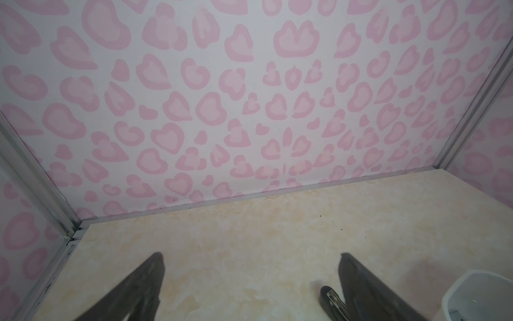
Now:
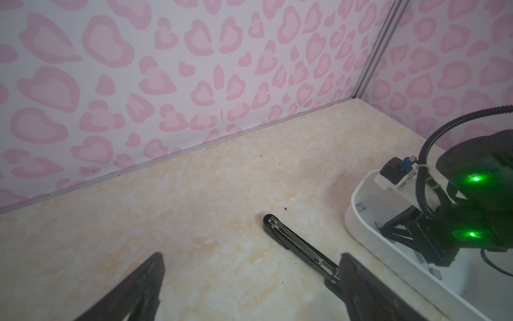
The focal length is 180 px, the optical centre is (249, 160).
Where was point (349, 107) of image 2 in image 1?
[431, 178]
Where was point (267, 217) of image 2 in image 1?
[325, 289]
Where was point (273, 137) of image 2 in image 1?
[334, 198]
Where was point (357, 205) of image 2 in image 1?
[452, 312]
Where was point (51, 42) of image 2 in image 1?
[178, 108]
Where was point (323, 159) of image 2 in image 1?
[396, 235]
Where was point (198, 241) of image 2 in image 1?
[249, 294]
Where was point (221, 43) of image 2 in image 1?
[294, 111]
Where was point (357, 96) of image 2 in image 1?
[442, 167]
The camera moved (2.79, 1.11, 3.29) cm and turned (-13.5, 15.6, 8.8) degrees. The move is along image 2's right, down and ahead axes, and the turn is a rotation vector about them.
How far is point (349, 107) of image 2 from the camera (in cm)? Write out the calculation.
Same point in image 1: (431, 178)
Lens distortion: small
Corrected for the turn = (431, 178) rotated by (13.5, -15.6, -8.8) degrees = (352, 116)
Shift in y = 116 - 107 = 9 px, too small to triangulate
Depth: about 67.7 cm
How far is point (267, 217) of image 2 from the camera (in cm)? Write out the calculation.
Same point in image 1: (325, 289)
Lens distortion: small, but non-square pixels can throw off triangulation
Depth: about 34.6 cm
